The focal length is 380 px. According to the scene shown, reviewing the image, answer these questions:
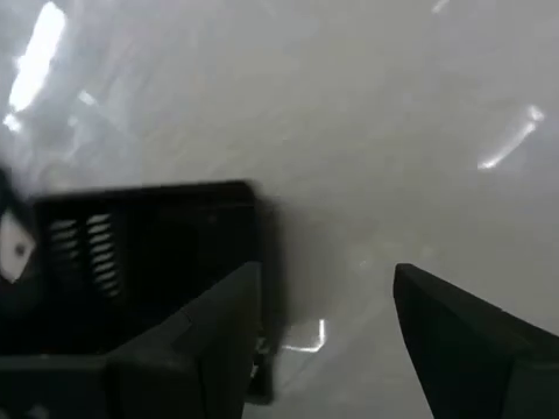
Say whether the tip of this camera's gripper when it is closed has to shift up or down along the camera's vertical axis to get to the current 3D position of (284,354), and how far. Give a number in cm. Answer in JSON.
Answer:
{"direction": "down", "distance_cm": 7.7}

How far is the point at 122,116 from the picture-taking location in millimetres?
265

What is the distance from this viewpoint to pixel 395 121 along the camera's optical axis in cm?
20.7

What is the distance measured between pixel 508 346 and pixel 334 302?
18.0cm

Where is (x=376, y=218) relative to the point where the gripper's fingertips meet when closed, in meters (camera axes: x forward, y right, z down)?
(0.109, 0.042, -0.015)

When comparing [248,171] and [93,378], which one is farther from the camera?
[248,171]

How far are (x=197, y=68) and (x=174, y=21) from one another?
33mm

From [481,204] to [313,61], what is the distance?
12.3 centimetres

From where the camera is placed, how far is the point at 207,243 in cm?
25.3

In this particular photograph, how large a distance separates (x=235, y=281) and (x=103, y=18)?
0.814ft

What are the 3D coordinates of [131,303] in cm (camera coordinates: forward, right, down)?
(26.6, -10.3, 6.6)

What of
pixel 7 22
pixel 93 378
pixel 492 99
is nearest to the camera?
pixel 93 378

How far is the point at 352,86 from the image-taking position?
212mm

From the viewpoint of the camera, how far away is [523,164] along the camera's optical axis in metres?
0.189

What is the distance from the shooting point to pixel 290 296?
9.59 inches

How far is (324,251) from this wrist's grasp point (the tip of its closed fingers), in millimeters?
124

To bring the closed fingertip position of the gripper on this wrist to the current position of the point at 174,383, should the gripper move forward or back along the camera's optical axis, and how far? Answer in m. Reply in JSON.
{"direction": "back", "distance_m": 0.061}

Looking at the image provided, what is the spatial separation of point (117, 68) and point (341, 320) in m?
0.225

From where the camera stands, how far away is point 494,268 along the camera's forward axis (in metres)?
0.201

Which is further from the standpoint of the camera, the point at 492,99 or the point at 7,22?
the point at 7,22

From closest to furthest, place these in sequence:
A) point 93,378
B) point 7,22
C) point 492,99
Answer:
point 93,378, point 492,99, point 7,22

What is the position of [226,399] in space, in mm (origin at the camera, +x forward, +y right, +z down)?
(72, -10, 36)

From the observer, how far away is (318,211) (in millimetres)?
229

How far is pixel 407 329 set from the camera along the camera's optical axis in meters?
0.094

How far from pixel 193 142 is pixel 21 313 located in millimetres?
162

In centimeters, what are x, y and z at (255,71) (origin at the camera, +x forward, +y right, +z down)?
(22.9, -1.4, -8.3)
